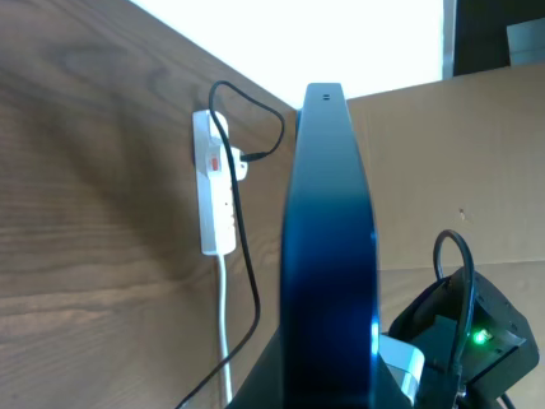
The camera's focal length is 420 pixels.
Has the phone at [330, 249] got more than 20 mm of space between it and the camera?
Yes.

distance camera the socket at [215, 186]
Looks like 591 mm.

From where this photo was taken, how far away is the spot at pixel [29, 214]?
360 mm.

